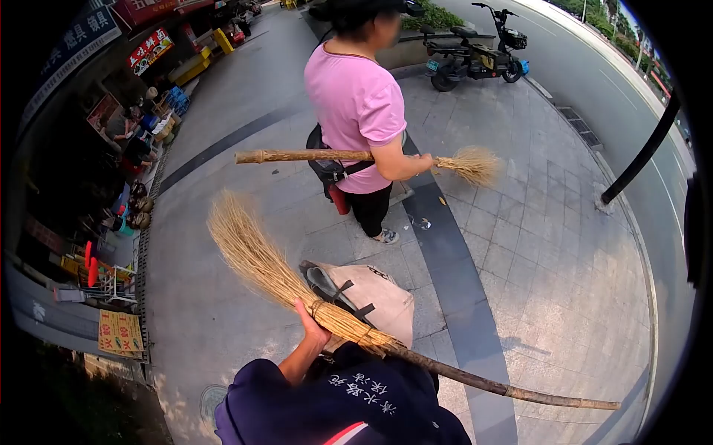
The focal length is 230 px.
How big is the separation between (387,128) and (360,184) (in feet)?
0.97

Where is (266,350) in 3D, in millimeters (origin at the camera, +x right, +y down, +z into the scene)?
(-608, 843, 1351)

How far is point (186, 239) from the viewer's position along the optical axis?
1831mm

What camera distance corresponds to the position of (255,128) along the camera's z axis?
234.7 centimetres

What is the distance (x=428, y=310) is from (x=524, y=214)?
40.55 inches

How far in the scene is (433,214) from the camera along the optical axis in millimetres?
1481

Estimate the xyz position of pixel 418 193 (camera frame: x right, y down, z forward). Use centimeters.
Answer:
(45.6, -26.2, 155.5)

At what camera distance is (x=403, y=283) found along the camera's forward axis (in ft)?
4.50

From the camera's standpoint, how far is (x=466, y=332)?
3.824 feet

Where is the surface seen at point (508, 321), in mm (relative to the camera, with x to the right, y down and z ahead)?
(983, 578, 1123)

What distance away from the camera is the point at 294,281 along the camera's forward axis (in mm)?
581

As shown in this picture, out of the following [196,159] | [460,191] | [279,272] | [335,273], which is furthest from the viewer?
[196,159]

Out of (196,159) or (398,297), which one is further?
(196,159)

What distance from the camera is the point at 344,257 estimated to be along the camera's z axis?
1.51 metres

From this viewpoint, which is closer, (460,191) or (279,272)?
(279,272)

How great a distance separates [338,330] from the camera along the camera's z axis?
500mm

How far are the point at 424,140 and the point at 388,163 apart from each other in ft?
4.83

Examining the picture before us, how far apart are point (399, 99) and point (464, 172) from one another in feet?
2.58

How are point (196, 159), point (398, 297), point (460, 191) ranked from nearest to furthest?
point (398, 297) → point (460, 191) → point (196, 159)

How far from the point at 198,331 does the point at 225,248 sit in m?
1.57

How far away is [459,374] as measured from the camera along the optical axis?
38.0 cm

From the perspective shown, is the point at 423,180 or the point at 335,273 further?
the point at 423,180

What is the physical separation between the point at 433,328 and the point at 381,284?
70.8cm
